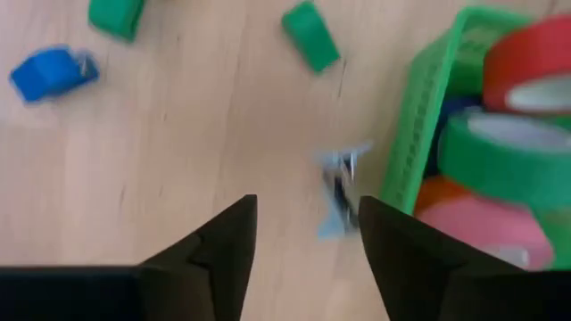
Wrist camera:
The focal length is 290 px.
(1) Estimate depth: the tape rolls seen at x=486, y=160.
Solution: 13 cm.
(2) gripper has to go left to reach the tape rolls seen at x=486, y=160?
Solution: No.
(3) My hand camera: how far up or down to the tape rolls seen at x=486, y=160 from my aim?
Solution: Up: 1 cm.
